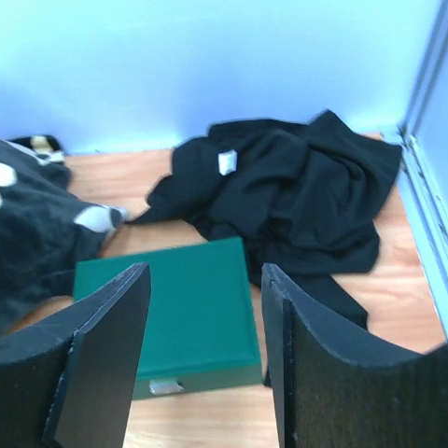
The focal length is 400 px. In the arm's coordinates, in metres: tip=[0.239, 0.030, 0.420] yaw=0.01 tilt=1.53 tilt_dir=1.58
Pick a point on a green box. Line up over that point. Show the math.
Green box: at (199, 354)
Spot straight below the gripper: (251, 435)
Error right in the image ≈ -0.054 m
Error up in the image ≈ 0.084 m
Image right, in the arm's axes = (cos(yaw), sin(yaw)) = (cos(0.01), sin(0.01)) = (1.000, 0.010)
Image up, in the arm's axes = (-sin(yaw), cos(yaw)) = (-0.010, 1.000)
Move = error right * image right + error up * image up = -0.054 * (1.000, 0.010) + 0.084 * (-0.010, 1.000) = (-0.055, 0.083) m
Target = tip + move = (0.239, 0.030) + (-0.055, 0.083) = (0.184, 0.113) m
Distance to move = sqrt((-0.055)^2 + 0.083^2) = 0.100 m
Lined up before the move (within 0.02 m)? 0.100 >= 0.02, so no
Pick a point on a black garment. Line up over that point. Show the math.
Black garment: at (301, 196)
Spot straight below the gripper: (251, 435)
Error right in the image ≈ 0.086 m
Error up in the image ≈ 0.303 m
Image right, in the arm's axes = (cos(yaw), sin(yaw)) = (cos(0.01), sin(0.01)) = (1.000, 0.010)
Image up, in the arm's axes = (-sin(yaw), cos(yaw)) = (-0.010, 1.000)
Move = error right * image right + error up * image up = 0.086 * (1.000, 0.010) + 0.303 * (-0.010, 1.000) = (0.083, 0.304) m
Target = tip + move = (0.239, 0.030) + (0.083, 0.304) = (0.322, 0.334) m
Distance to move = sqrt(0.083^2 + 0.304^2) = 0.315 m
Lined up before the move (within 0.02 m)? 0.315 >= 0.02, so no
